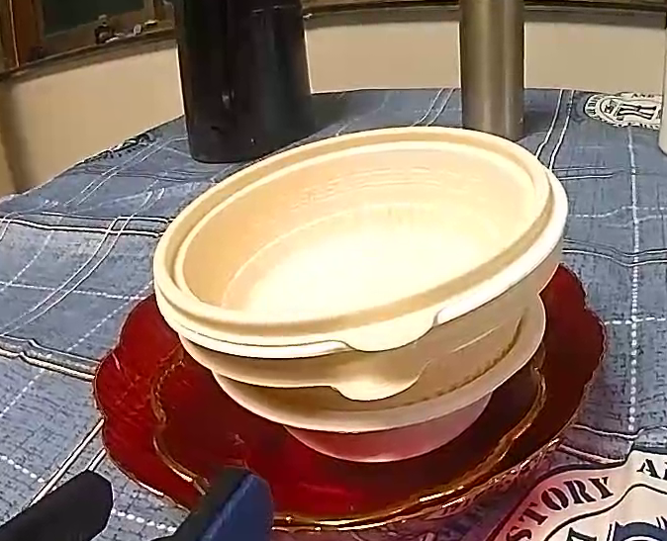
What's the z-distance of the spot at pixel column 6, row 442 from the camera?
27.6 cm.
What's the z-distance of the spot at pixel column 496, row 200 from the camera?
23.1 cm.
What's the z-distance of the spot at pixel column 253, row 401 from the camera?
20.0 cm.
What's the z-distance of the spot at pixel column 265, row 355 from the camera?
16.7 cm.
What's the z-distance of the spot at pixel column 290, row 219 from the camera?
27.7 cm.
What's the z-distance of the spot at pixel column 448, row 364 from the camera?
17.8 cm.
